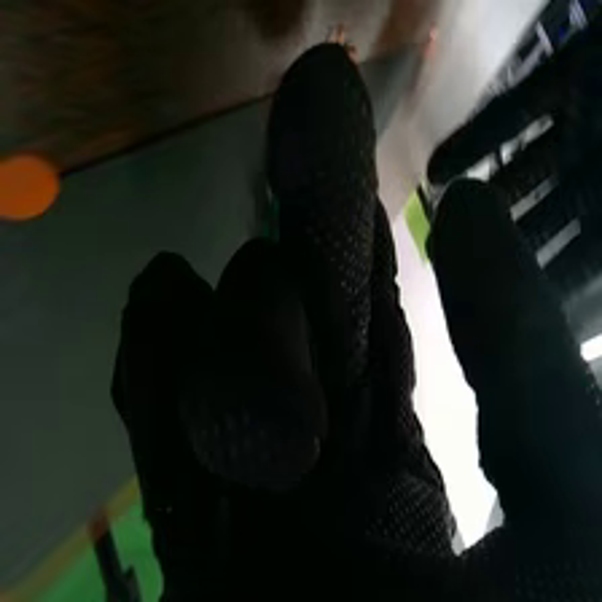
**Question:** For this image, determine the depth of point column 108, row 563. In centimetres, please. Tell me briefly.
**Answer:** Along the camera's viewing axis, point column 108, row 563 is 40.5 cm out.

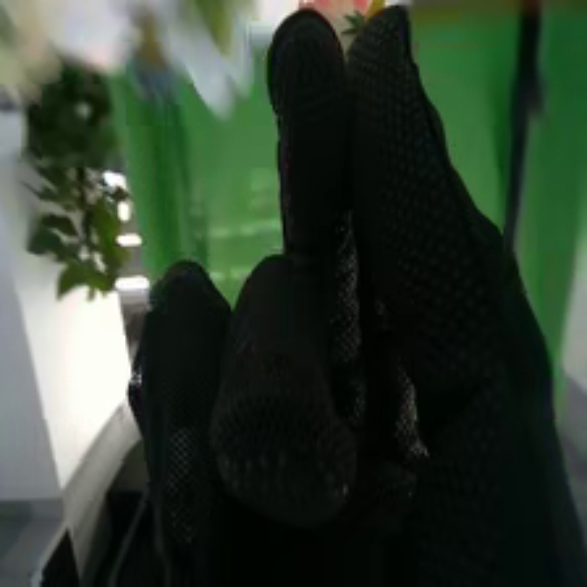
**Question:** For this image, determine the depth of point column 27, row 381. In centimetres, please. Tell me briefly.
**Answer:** Along the camera's viewing axis, point column 27, row 381 is 228.9 cm out.

